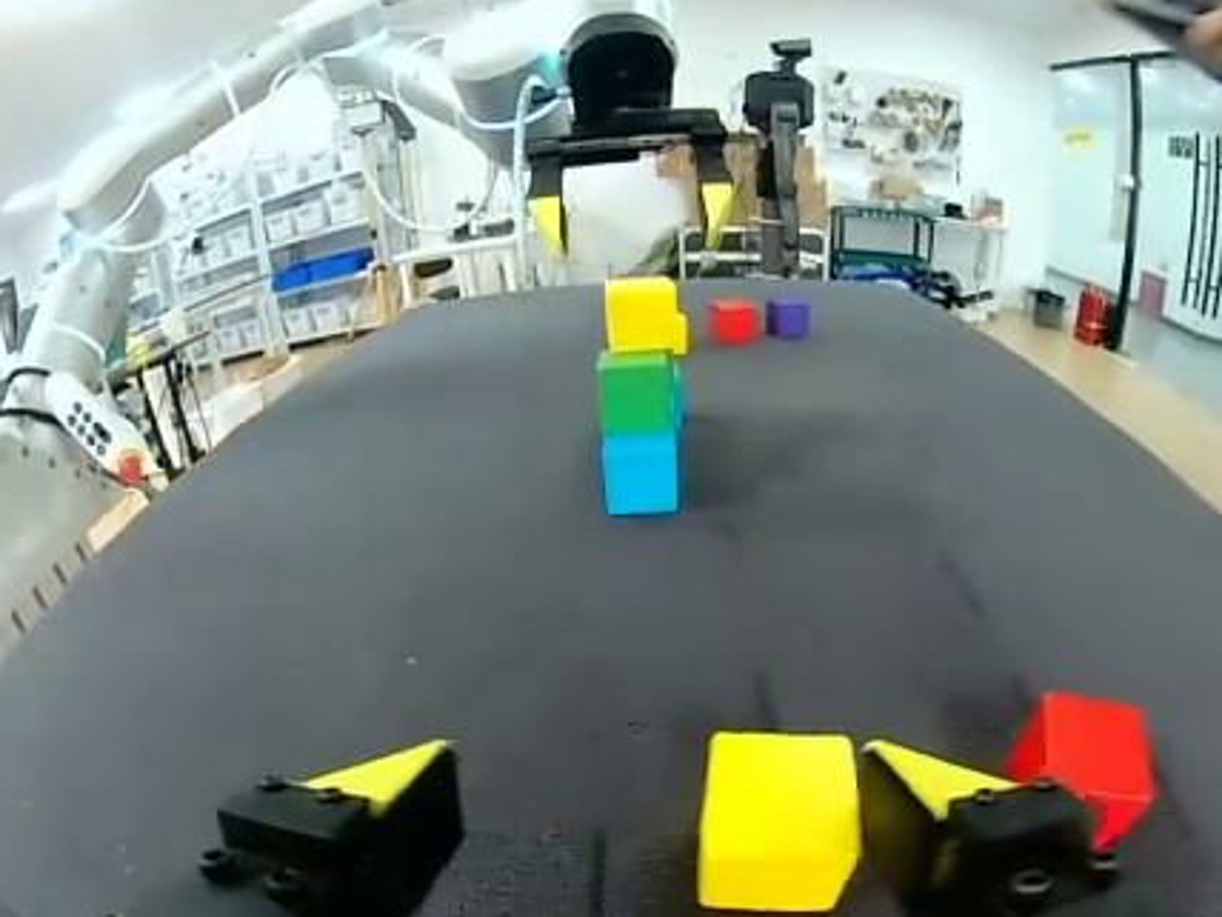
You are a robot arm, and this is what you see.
To reach the green cube at (635, 375), the red cube at (1083, 744) would have to move horizontally in the image, toward the left.
Along the camera's depth axis, the red cube at (1083, 744) relative to the green cube at (635, 375) is closer.
Compared with the red cube at (1083, 744), the blue cube at (635, 458) sits to the left in the photo.
In this shot, the vertical image direction of the yellow cube at (780, 815) with respect to the blue cube at (635, 458) is down.
direction to move the red cube at (1083, 744) to reach the yellow cube at (780, 815), left or right: left
Toward the purple cube at (786, 309), the yellow cube at (780, 815) must move in the image in this vertical direction: up.
Toward the green cube at (635, 375), the yellow cube at (780, 815) must move in the image in this vertical direction: up.
